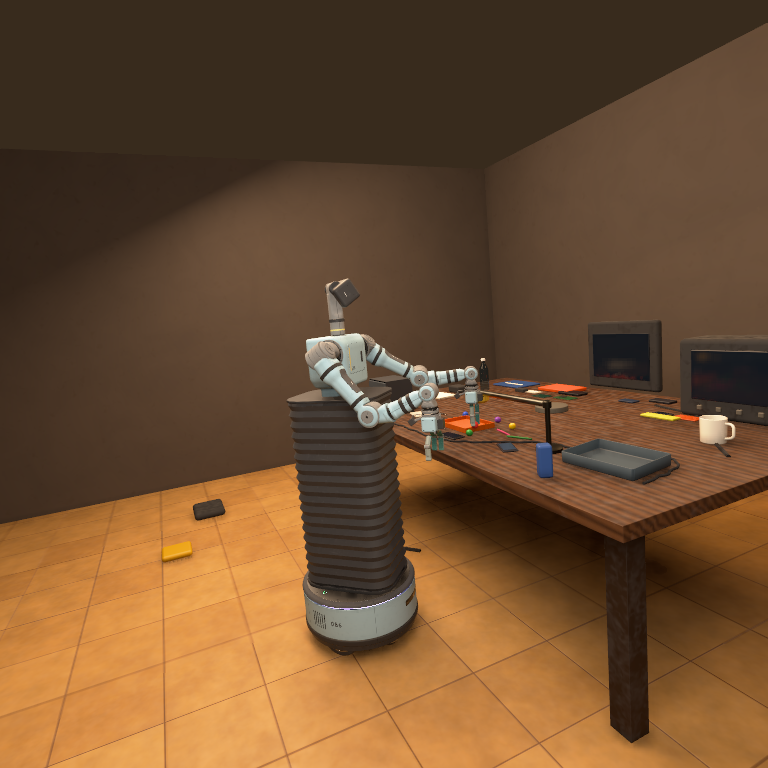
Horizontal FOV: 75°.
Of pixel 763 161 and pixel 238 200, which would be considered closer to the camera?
pixel 763 161

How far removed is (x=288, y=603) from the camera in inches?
97.64

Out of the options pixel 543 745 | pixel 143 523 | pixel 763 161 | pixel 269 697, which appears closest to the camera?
pixel 543 745

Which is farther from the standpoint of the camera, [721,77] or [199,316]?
[199,316]

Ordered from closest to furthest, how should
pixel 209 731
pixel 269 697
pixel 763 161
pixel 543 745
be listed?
pixel 543 745 → pixel 209 731 → pixel 269 697 → pixel 763 161

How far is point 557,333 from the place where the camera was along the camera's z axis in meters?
4.900

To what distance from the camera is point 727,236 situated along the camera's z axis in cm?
335.1

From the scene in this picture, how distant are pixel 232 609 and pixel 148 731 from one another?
28.75 inches

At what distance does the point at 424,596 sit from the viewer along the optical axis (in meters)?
2.432

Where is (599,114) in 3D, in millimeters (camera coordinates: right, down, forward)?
(1787, -2235, 4124)

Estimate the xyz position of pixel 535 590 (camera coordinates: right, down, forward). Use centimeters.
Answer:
(73.0, 99.5, 239.7)

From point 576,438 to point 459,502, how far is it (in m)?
1.509

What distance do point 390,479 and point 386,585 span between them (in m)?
0.431

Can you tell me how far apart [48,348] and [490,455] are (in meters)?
3.760

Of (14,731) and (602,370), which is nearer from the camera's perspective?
(14,731)

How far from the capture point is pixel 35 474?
406.9cm

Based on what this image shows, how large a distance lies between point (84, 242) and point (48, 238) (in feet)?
0.813

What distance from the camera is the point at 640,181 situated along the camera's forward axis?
387.3 cm

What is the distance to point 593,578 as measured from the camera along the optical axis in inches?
96.60

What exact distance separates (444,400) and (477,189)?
3153 millimetres

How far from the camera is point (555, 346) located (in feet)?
16.237

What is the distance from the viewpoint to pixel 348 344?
2.004 meters

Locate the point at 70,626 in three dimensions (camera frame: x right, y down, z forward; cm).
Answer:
(-154.7, 119.6, 245.4)
